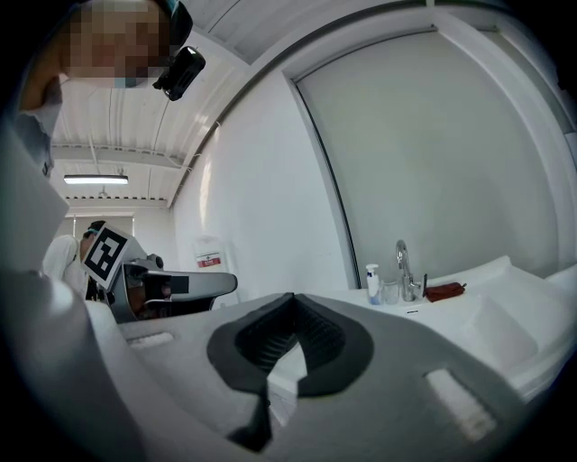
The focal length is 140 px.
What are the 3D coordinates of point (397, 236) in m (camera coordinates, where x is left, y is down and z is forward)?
(-0.552, 0.043, 0.601)

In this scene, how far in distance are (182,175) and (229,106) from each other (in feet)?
5.113

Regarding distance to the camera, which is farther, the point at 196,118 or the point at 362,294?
the point at 196,118

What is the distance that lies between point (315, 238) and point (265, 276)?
0.488 m

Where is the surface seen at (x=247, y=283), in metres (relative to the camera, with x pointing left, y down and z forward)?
(0.365, 0.467, 1.078)

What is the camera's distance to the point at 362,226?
0.708m

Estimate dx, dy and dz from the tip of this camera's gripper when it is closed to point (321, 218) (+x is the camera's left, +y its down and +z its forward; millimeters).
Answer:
(-164, -103, 579)

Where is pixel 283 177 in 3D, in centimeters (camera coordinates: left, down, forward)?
(4.4, -32.1, 82.0)

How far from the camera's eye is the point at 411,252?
556 millimetres

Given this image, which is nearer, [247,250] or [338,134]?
[338,134]

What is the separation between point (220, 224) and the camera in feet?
4.330

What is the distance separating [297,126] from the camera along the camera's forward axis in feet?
2.440

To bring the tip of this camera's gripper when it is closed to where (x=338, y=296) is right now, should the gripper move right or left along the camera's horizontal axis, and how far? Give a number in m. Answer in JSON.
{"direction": "right", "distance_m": 0.244}

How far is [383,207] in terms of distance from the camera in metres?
0.639

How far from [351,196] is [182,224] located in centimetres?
306.3

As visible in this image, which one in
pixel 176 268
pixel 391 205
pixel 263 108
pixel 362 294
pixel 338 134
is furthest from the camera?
pixel 176 268

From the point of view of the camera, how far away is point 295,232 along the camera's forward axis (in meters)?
0.782

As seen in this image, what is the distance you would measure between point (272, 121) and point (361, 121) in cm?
62.5

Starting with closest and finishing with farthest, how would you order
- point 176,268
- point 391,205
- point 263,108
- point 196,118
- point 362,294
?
point 362,294
point 391,205
point 263,108
point 196,118
point 176,268

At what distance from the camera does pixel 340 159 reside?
767 millimetres

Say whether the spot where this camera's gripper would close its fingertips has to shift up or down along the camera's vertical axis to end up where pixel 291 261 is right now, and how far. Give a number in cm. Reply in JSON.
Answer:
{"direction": "down", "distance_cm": 14.3}

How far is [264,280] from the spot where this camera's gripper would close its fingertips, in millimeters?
924

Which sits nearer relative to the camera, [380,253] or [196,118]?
[380,253]

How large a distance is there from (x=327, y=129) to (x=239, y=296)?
5.098 feet

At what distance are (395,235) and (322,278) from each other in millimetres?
446

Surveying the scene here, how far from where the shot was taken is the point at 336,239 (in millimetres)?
640

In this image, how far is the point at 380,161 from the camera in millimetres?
628
